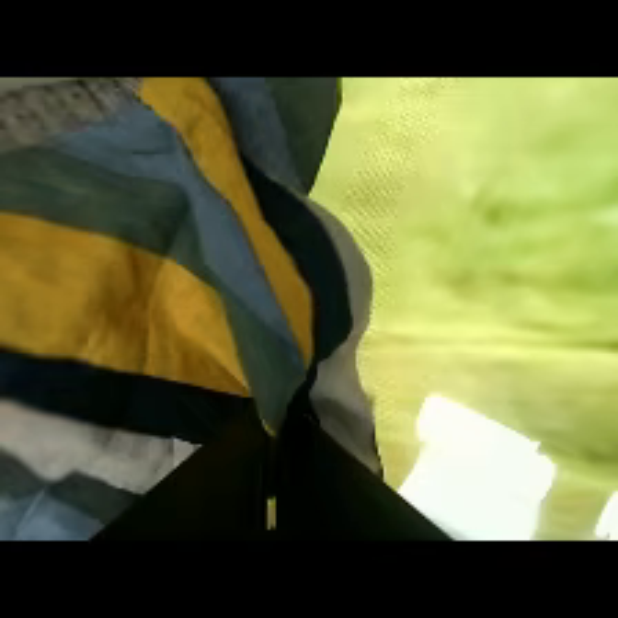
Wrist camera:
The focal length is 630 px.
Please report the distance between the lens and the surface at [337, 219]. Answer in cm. 23
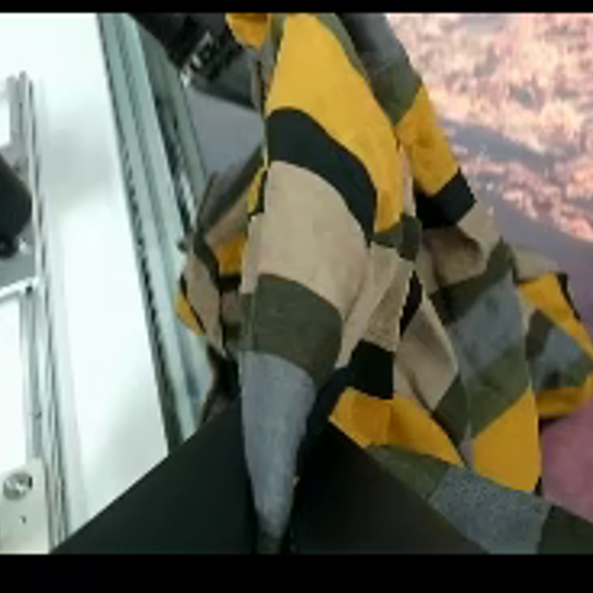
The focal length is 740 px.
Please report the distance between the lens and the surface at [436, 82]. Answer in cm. 65
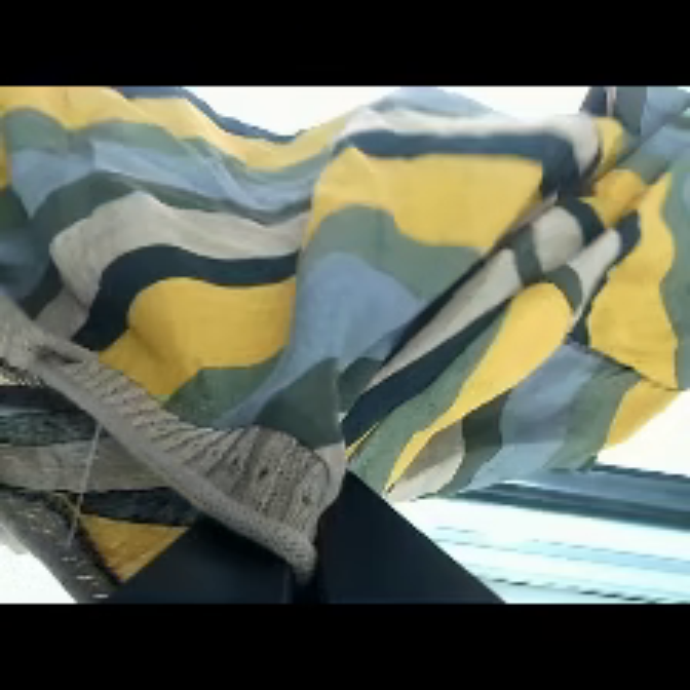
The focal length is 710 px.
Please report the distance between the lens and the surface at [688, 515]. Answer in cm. 34
